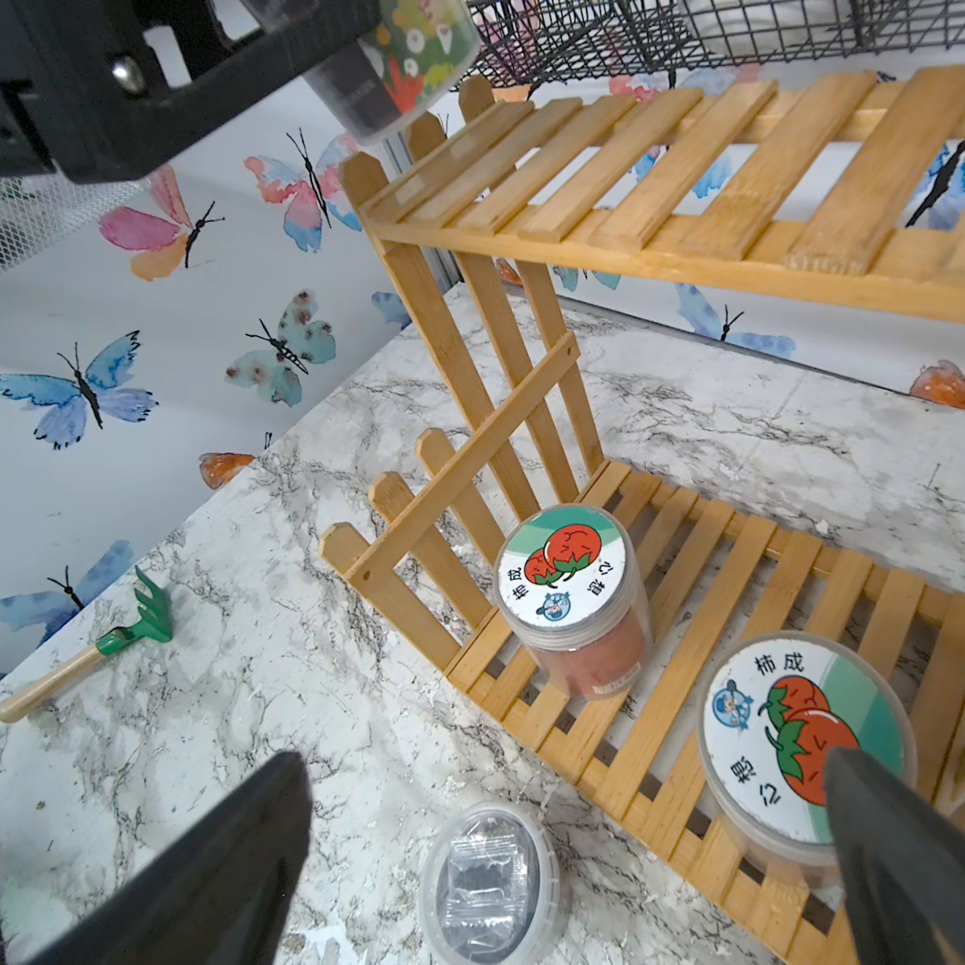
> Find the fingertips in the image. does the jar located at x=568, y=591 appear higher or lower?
higher
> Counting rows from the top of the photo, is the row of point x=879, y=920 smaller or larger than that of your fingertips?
larger
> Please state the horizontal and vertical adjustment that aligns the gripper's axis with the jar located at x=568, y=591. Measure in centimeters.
right 0.6 centimeters, down 9.5 centimeters
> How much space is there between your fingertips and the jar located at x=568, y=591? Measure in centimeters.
roughly 20.1 centimeters
